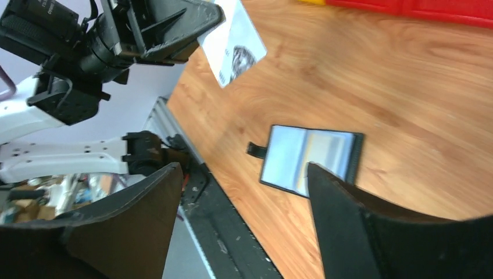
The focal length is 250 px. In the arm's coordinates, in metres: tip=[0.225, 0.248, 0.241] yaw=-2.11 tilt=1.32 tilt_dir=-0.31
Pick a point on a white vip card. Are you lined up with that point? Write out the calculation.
White vip card: at (231, 43)
Where the gripper would land if it went straight down: (366, 199)
Gap right in the picture ≈ -0.017 m
Gap up in the picture ≈ 0.110 m
Picture right, in the arm's axes = (cos(yaw), sin(yaw)) = (cos(-2.11), sin(-2.11)) = (-0.513, -0.858)
Picture up, in the arm's axes = (-sin(yaw), cos(yaw)) = (0.858, -0.513)
Move = gap right * picture right + gap up * picture up = -0.017 * (-0.513, -0.858) + 0.110 * (0.858, -0.513) = (0.103, -0.042) m
Goal = tip + move = (0.225, 0.248) + (0.103, -0.042) = (0.328, 0.206) m
Distance to move = sqrt(0.103^2 + (-0.042)^2) = 0.111 m
Lined up (within 0.02 m)? 0.111 >= 0.02, so no
